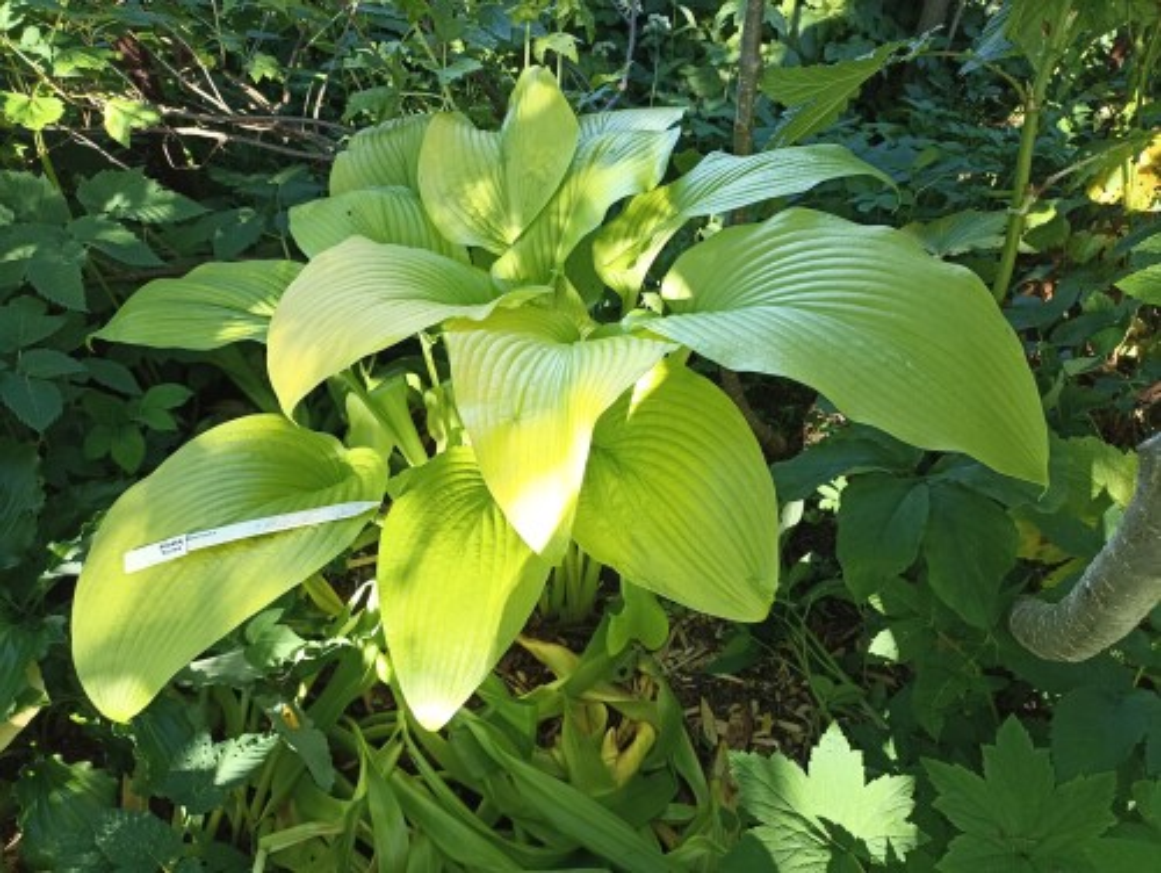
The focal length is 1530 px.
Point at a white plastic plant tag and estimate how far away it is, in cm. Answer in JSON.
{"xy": [240, 532], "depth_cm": 107.8}
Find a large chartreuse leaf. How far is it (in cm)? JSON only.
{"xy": [864, 330], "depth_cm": 98.6}
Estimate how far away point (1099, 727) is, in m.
1.034
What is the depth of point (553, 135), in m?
1.277
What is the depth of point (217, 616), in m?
1.044
